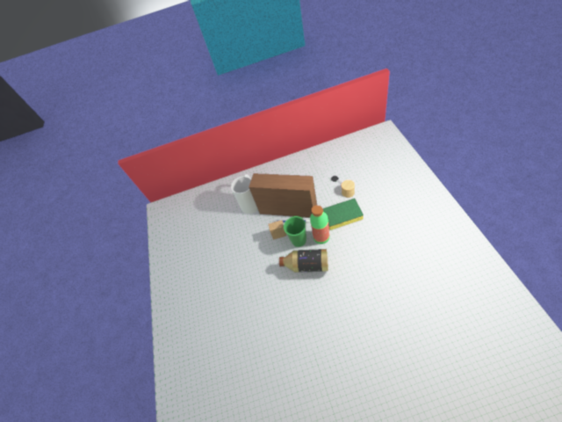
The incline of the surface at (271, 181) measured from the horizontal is 0 deg.
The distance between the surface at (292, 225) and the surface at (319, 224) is 106 mm.
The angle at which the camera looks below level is 53 deg.
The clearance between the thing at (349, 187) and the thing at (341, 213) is 23 mm.
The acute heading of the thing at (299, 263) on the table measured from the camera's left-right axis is 3 deg.
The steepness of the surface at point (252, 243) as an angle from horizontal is 0 deg.
